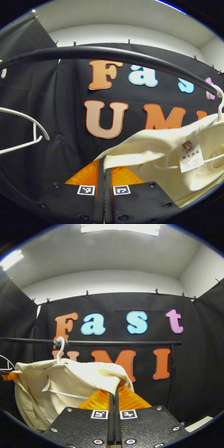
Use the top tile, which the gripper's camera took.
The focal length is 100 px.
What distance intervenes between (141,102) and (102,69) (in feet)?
1.373

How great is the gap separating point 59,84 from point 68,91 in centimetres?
12.2

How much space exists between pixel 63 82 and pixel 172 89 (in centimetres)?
88.9

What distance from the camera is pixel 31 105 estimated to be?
1.641 ft

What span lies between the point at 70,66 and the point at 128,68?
53.7 cm

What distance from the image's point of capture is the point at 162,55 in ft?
2.249

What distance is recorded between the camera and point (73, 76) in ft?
2.531

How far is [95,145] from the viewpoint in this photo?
703 mm

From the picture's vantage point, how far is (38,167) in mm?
459

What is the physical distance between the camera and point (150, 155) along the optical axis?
0.128 metres

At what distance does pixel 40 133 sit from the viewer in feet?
1.833

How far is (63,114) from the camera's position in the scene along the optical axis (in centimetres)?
73.7

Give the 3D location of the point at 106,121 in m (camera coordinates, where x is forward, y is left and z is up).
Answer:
(0.681, 0.041, -0.074)

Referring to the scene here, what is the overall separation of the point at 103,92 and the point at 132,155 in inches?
24.75

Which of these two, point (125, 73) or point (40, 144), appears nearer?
point (40, 144)

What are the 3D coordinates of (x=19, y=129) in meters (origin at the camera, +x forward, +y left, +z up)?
(0.390, 0.548, -0.115)

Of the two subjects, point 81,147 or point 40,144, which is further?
point 81,147

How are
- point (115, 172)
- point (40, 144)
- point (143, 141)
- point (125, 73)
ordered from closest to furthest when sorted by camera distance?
point (115, 172) < point (143, 141) < point (40, 144) < point (125, 73)

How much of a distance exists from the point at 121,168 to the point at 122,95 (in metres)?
0.618

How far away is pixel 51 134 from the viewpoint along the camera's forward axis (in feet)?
2.145

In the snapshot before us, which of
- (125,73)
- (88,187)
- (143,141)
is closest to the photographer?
(88,187)

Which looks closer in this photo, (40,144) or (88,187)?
(88,187)

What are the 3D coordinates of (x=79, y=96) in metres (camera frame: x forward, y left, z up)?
(0.746, 0.257, 0.142)
